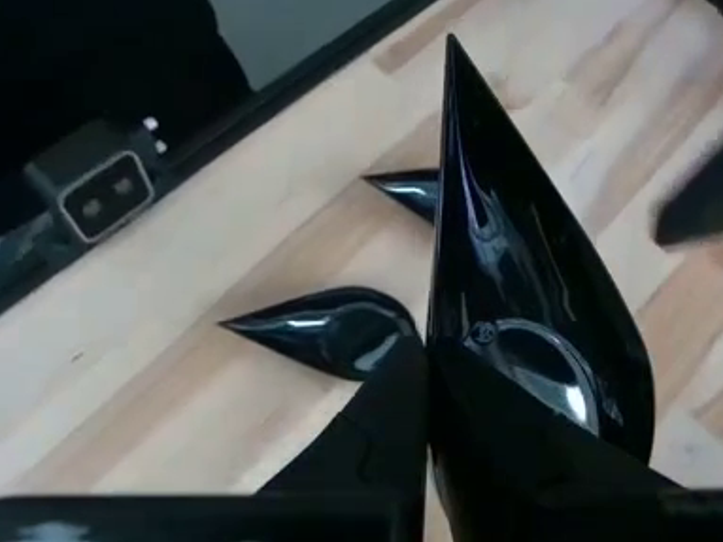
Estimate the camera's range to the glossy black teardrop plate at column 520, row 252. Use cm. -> It's 11cm away.
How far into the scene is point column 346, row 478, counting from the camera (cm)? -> 6cm, roughly.
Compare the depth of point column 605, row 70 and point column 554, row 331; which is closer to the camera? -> Point column 554, row 331 is closest.
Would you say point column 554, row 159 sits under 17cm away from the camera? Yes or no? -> No.
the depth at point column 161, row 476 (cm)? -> Roughly 29cm from the viewpoint.
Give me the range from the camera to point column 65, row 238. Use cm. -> 32cm or so.
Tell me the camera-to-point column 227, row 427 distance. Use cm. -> Around 30cm.
